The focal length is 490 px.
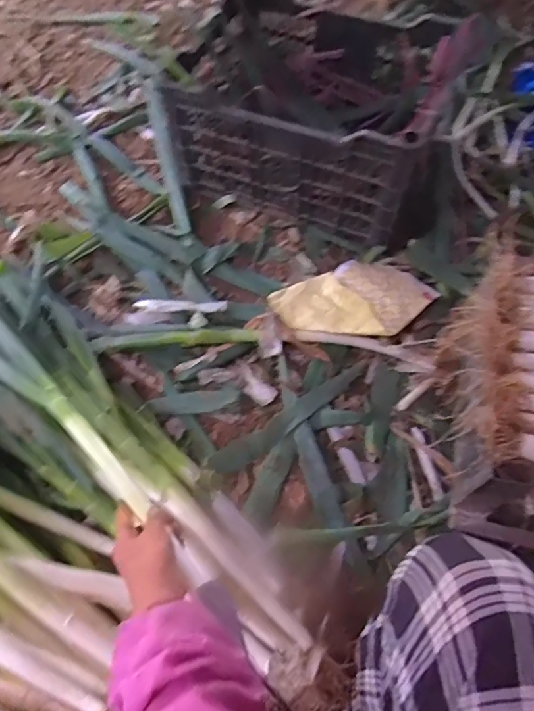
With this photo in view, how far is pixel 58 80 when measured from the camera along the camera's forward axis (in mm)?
1197

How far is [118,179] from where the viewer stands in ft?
3.467

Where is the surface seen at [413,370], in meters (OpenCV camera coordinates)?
(0.253, 0.026, 0.854)

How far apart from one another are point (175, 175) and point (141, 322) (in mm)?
355

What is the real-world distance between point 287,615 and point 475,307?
1.510 ft

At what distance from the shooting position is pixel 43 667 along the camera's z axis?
1.895 feet

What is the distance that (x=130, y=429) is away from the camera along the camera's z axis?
78.9cm

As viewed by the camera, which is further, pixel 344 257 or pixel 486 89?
pixel 486 89

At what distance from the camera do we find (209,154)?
3.064ft

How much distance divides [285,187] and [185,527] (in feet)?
2.067

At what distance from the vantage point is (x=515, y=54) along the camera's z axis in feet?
4.044

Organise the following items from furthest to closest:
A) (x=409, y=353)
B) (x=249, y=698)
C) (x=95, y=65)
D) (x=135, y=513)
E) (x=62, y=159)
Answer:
(x=95, y=65), (x=62, y=159), (x=409, y=353), (x=135, y=513), (x=249, y=698)

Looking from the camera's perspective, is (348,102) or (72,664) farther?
(348,102)

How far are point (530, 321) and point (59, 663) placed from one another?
0.678 metres

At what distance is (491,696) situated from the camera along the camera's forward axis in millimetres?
316

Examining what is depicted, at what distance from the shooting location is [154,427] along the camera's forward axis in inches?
32.24

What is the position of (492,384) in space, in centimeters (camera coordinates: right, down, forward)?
(23.1, 3.0, 51.2)

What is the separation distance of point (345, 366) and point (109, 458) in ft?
1.403

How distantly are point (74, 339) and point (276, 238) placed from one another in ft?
1.442

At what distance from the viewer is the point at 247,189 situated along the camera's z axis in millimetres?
969

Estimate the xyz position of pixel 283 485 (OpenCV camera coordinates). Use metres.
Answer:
(0.025, 0.202, 0.769)

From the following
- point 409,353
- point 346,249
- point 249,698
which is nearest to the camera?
point 249,698

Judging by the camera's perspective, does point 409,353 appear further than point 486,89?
No
